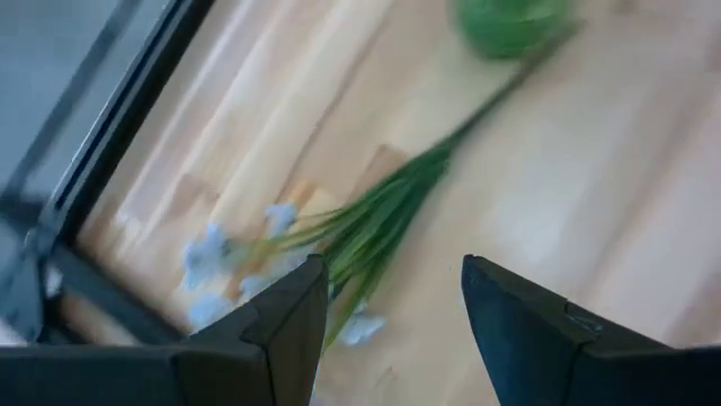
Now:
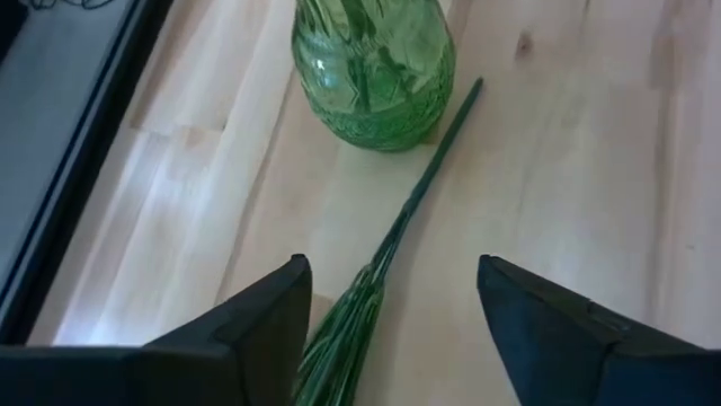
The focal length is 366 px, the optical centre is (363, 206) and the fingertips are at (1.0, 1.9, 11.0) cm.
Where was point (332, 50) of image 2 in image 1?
out of view
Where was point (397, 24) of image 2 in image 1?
out of view
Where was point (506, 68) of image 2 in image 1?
[607, 18]
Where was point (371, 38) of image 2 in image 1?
out of view
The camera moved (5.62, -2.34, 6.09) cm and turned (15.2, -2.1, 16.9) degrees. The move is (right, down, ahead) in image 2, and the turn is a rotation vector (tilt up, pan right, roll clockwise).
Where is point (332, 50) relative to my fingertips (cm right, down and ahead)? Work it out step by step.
Match in image 1: out of view, so can't triangulate
Depth by eye ≈ 13.7 cm
Right of the camera = (x - centre x) · depth / focal length = (332 - 363) · 13.7 / 366 = -1.2 cm
Down from the camera = (y - centre y) · depth / focal length = (50 - 206) · 13.7 / 366 = -5.8 cm
Offset = (right, down, depth) - fingertips = (-1.2, -5.8, 13.7) - (1.0, 1.9, 11.0) = (-2.2, -7.7, 2.7) cm
Between the fingers? no
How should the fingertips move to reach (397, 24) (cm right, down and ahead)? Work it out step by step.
Match in image 1: out of view, so can't triangulate
Depth by eye ≈ 14.1 cm
Right of the camera = (x - centre x) · depth / focal length = (397 - 363) · 14.1 / 366 = 1.3 cm
Down from the camera = (y - centre y) · depth / focal length = (24 - 206) · 14.1 / 366 = -7.0 cm
Offset = (right, down, depth) - fingertips = (1.3, -7.0, 14.1) - (1.0, 1.9, 11.0) = (0.3, -8.9, 3.1) cm
Between the fingers? no
